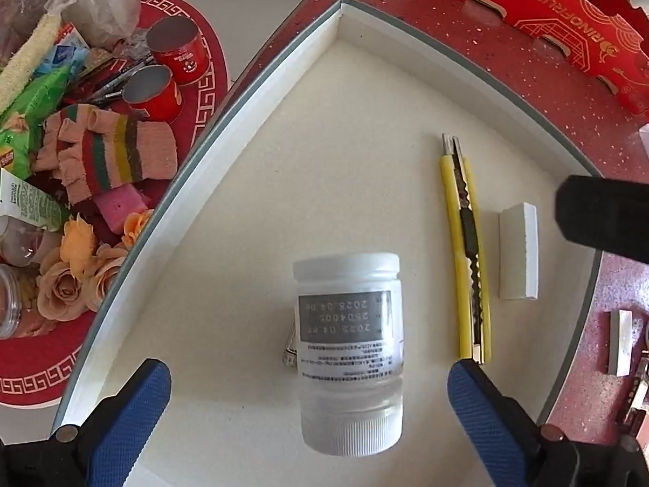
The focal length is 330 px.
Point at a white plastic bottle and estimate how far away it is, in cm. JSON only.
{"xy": [348, 348], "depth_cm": 10.1}
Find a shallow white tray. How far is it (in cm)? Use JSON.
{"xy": [231, 127], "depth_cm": 13.8}
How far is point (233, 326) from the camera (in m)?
0.152
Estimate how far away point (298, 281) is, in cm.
11.5
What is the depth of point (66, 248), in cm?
26.9
